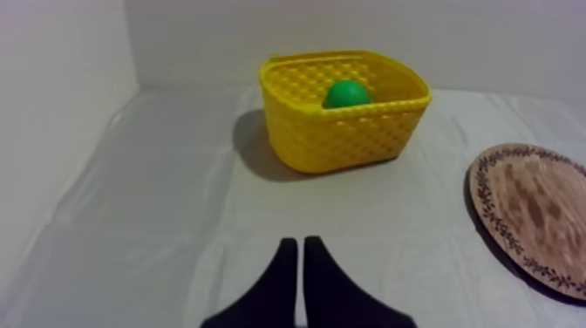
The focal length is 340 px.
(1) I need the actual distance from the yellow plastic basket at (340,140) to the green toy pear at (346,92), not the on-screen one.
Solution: 12.8 cm
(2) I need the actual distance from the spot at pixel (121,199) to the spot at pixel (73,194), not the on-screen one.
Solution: 8.6 cm
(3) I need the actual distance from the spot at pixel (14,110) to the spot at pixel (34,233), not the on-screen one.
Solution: 16.1 cm
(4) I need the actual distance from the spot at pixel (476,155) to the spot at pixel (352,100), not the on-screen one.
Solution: 21.9 cm
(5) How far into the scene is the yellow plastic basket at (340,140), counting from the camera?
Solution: 40.2 cm
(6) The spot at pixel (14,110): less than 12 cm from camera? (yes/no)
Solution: no
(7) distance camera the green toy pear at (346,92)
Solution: 49.8 cm
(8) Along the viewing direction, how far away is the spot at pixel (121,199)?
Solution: 40.7 cm
